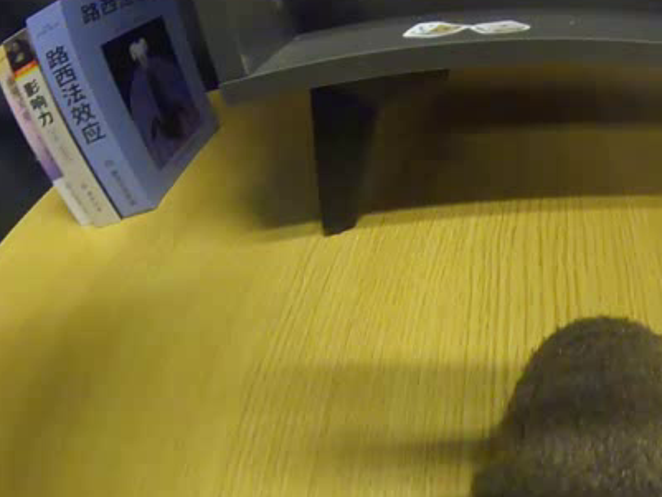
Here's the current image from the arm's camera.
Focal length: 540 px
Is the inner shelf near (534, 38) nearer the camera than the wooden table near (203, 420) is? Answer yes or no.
Yes.
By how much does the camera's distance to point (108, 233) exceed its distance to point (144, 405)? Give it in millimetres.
183 millimeters.
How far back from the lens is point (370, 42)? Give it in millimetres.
250 millimeters.
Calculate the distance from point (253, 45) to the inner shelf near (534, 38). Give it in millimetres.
130 millimeters.
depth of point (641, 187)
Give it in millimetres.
292 millimeters.
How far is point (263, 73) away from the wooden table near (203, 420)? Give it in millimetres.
187 millimeters.
